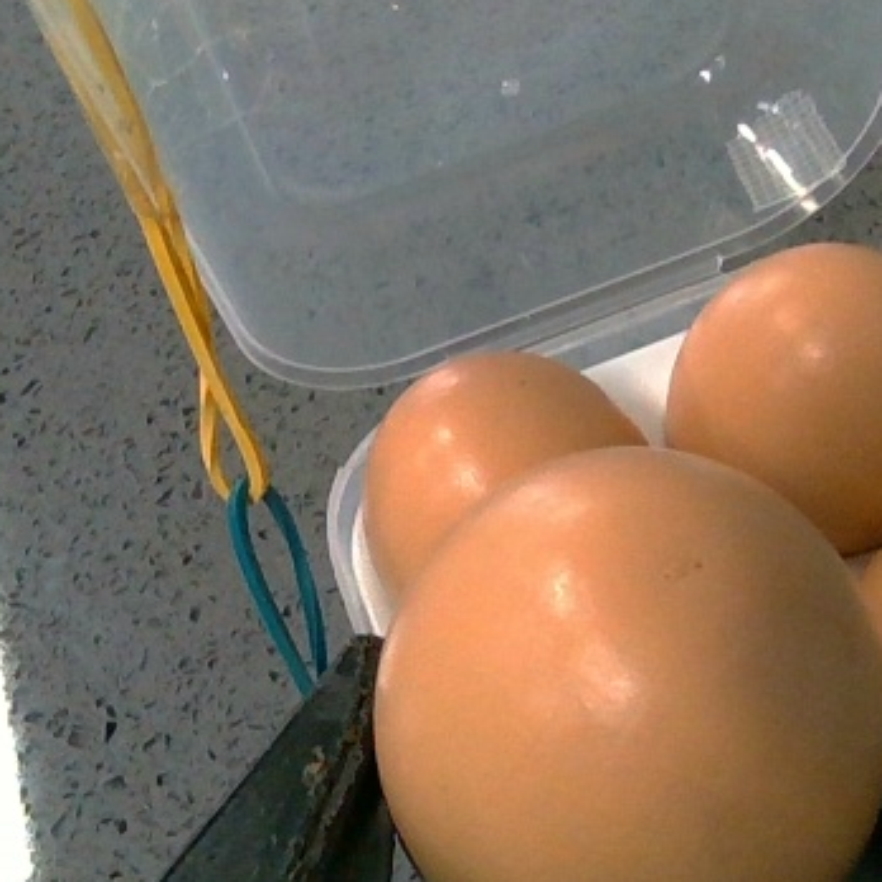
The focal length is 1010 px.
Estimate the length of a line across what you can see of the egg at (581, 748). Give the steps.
Actual size ≈ 3.9 cm
Opposite edges: (402, 838), (862, 608)
Size in pixels = √((862 − 402)² + (838 − 608)²) = 514 px
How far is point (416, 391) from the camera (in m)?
0.127
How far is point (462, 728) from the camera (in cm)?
7.2
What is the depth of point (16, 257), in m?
0.239
